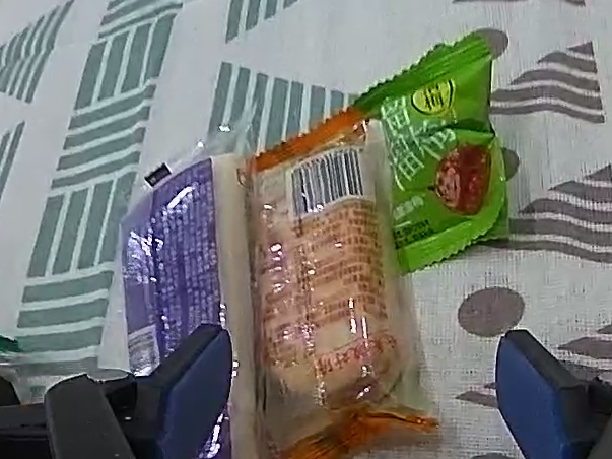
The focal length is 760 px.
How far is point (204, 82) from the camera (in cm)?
28.8
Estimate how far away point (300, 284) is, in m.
0.20
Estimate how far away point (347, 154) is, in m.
0.22
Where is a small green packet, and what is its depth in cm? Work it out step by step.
Pixel: (449, 180)
Edges: (419, 61), (469, 245)
Apparent size = √((469 - 419)² + (245 - 61)²) = 191 px
Actual size ≈ 5.3 cm
Depth = focal length · actual size / apparent size = 760 · 5.3 / 191 = 21.1 cm
